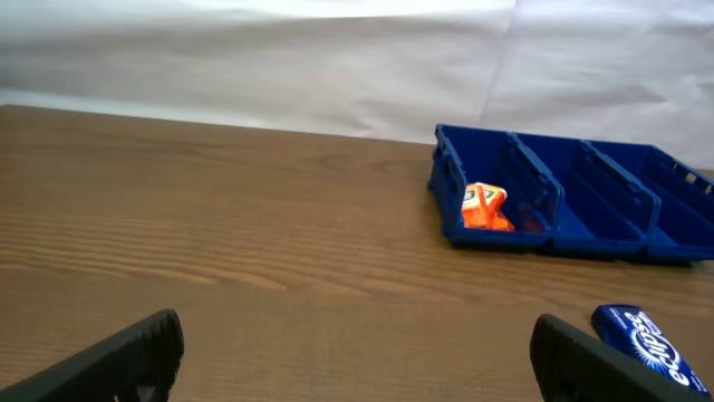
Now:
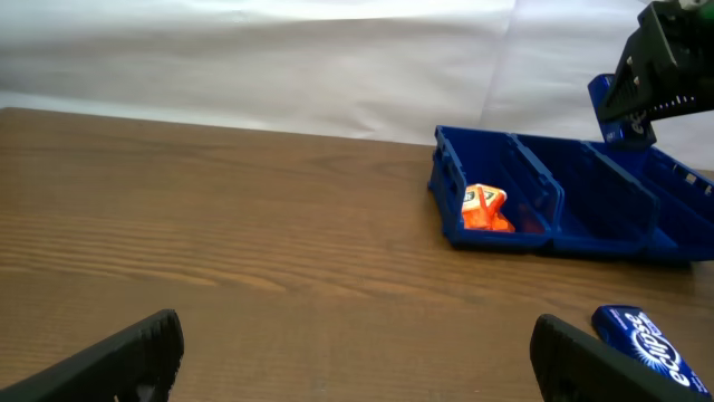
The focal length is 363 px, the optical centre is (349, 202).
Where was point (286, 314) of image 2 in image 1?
[285, 312]
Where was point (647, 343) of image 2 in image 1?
[647, 342]
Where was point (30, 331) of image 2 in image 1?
[29, 328]
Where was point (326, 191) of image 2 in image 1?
[326, 190]
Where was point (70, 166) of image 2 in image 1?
[70, 164]
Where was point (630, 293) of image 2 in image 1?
[631, 292]
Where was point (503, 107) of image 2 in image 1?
[504, 106]
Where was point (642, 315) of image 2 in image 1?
[641, 314]
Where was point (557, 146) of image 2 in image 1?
[557, 145]
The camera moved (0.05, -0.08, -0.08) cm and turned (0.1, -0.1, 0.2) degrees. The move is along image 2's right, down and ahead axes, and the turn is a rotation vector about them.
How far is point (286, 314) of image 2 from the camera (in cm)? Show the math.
Match in image 1: (285, 312)
Lens distortion: small
With the camera's turn undone = (285, 312) rotated by (-0.1, 0.1, -0.2) degrees = (286, 313)
Parallax in y = 313 - 314 = -1 px, too small to triangulate
Estimated depth ≈ 29.8 cm
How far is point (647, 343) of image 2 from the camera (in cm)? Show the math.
Match in image 1: (647, 342)
Lens distortion: small
With the camera's turn undone = (647, 342) rotated by (-0.1, 0.1, -0.2) degrees = (649, 342)
Parallax in x = 649 - 647 = 2 px, too small to triangulate
Estimated depth ≈ 27.4 cm
